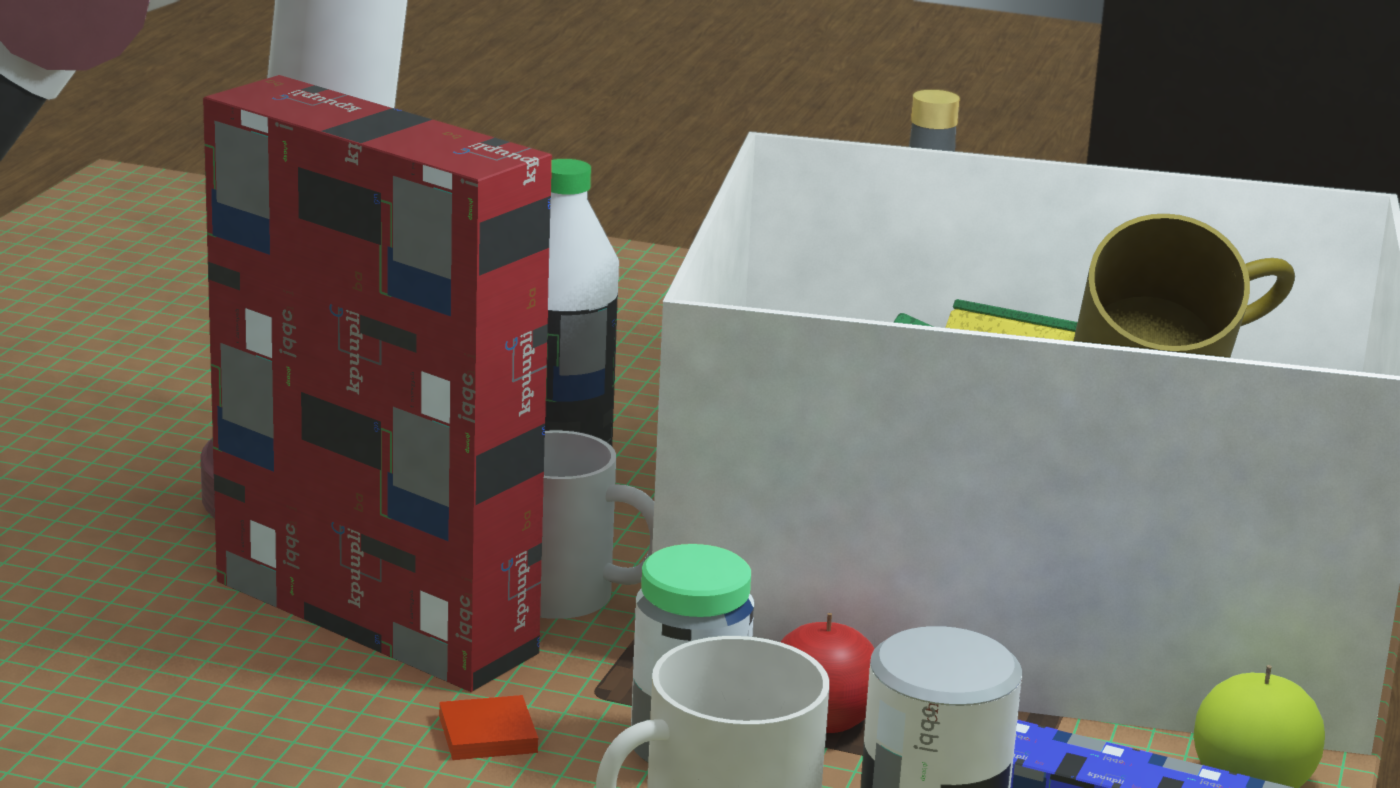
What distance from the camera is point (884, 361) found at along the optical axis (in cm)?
144.0

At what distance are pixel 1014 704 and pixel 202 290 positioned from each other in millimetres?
904

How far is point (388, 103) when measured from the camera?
1594mm

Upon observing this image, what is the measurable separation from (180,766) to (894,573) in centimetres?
39.4

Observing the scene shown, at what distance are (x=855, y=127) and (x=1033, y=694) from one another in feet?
12.64

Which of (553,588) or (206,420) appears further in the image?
(206,420)

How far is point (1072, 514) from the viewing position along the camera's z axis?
145.6cm

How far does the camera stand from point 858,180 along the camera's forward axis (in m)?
1.72

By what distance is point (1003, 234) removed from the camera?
1.71 meters

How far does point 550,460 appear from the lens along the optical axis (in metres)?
1.61

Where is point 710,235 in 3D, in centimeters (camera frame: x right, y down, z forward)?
(0.6, -9.1, 156.6)

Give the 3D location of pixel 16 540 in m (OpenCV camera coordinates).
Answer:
(-0.411, 0.088, 1.641)

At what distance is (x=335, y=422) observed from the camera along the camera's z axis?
149.9cm

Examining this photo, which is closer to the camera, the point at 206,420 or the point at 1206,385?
the point at 1206,385

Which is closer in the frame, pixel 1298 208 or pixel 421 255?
pixel 421 255

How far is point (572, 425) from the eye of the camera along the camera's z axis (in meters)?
1.73

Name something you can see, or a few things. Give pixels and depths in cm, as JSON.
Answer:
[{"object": "tile", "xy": [488, 727], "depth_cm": 144.8}]

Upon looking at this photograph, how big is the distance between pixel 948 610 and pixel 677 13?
459.3 centimetres
